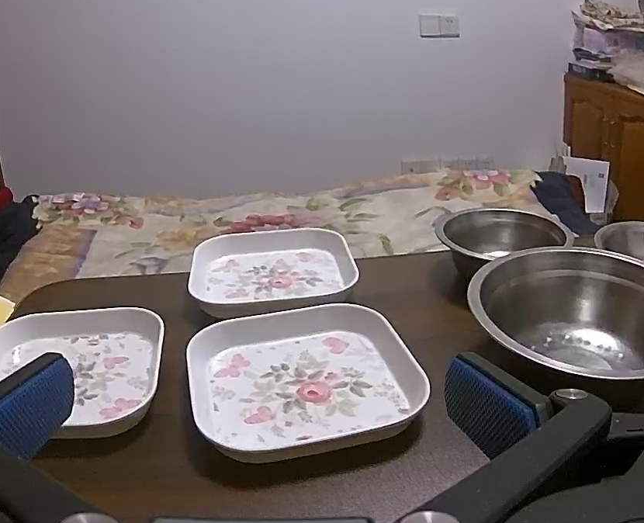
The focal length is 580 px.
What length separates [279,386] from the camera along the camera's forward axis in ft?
1.281

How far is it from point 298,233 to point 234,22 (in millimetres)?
1742

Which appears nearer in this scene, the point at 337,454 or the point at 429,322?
the point at 337,454

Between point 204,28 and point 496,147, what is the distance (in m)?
1.297

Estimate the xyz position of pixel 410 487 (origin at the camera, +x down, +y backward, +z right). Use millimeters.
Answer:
(126, -304, 51)

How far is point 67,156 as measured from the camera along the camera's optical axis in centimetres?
219.9

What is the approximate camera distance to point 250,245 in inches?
23.19

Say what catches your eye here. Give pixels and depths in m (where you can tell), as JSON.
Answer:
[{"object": "dark desk", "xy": [305, 486], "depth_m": 0.307}, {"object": "bed", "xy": [259, 215]}]

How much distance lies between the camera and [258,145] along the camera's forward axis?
2.266 m

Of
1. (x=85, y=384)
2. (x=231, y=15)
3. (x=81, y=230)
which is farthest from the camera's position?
(x=231, y=15)

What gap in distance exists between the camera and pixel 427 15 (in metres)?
2.118

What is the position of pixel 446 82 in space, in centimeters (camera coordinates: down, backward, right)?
(-71.6, -223.1, 51.5)

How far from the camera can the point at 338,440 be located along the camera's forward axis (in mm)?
324

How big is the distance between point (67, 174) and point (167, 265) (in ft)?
4.390

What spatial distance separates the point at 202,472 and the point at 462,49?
220.1 centimetres

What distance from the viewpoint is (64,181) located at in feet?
7.354

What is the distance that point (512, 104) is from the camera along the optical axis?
2287mm

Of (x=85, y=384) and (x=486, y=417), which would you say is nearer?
(x=486, y=417)
